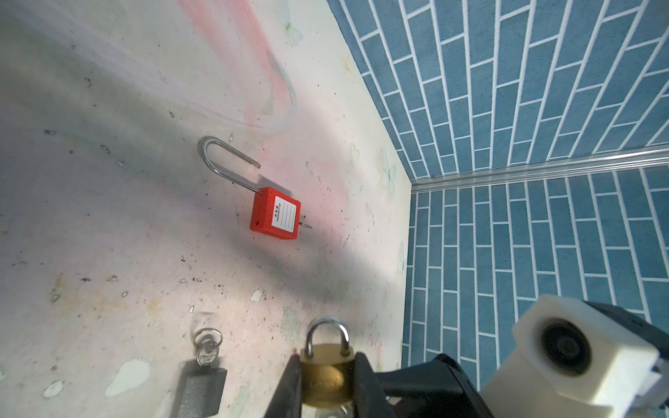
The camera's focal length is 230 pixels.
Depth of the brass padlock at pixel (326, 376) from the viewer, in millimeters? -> 84 mm
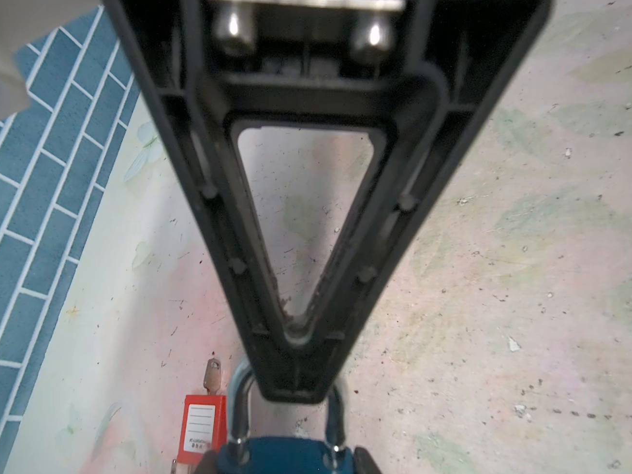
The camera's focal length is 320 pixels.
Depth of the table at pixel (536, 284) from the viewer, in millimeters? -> 192 mm
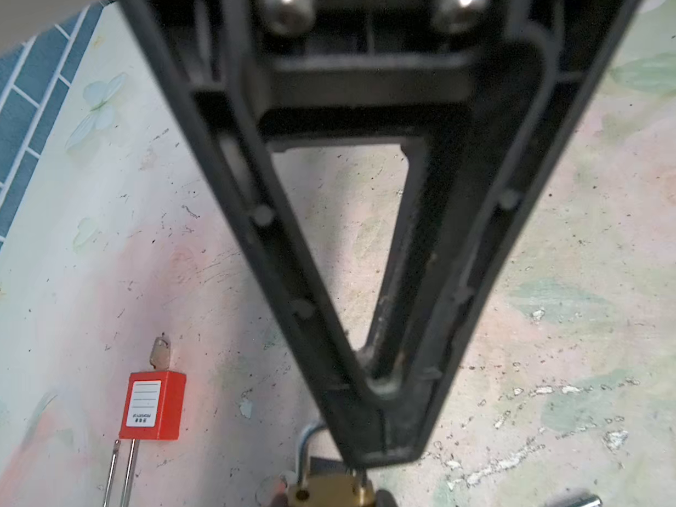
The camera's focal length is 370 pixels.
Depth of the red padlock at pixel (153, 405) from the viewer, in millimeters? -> 255 mm
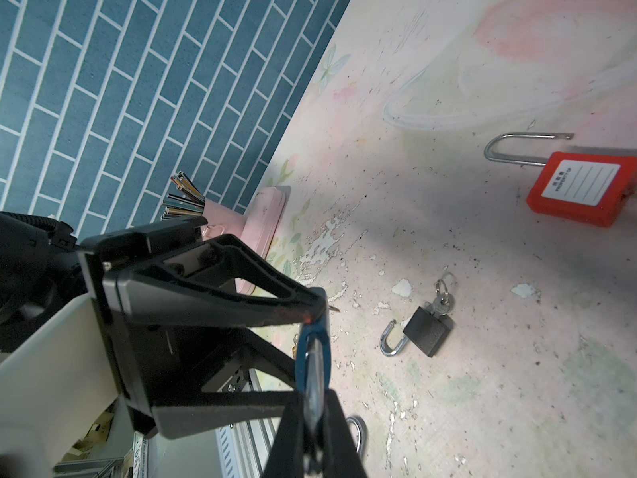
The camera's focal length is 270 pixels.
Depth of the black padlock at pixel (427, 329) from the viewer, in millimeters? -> 236 mm
